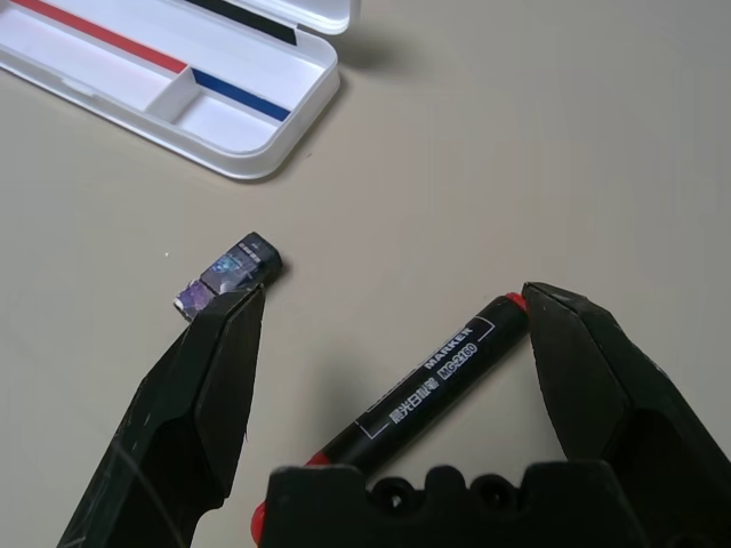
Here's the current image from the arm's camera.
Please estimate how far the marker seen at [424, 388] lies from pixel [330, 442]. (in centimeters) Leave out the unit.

3.7

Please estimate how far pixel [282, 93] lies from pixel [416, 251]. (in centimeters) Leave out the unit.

10.9

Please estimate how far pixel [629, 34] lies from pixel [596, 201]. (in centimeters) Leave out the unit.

12.4

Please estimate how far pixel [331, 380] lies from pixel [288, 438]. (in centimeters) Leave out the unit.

2.6

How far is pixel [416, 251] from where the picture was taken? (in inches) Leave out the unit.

7.7

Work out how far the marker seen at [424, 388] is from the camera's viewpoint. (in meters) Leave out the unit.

0.157

